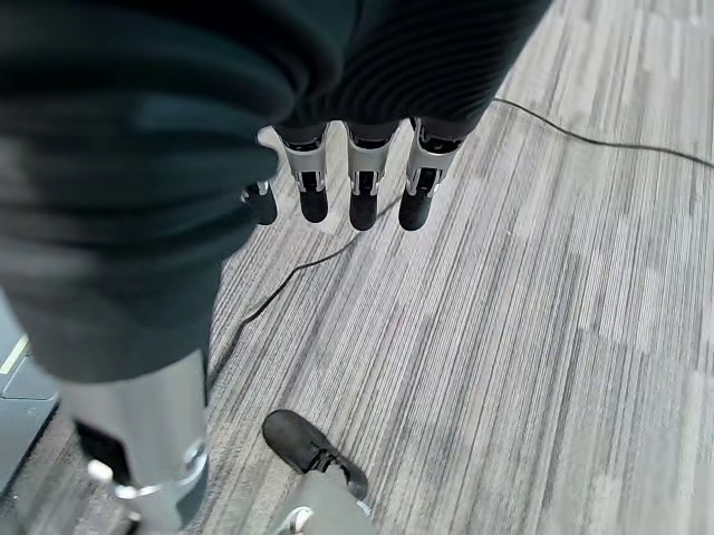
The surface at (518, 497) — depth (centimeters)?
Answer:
53.0
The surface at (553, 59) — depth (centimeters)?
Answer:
78.3
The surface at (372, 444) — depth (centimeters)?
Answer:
55.3
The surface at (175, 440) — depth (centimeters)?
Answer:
7.4
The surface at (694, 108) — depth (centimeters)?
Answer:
74.7
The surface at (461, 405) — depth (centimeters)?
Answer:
56.8
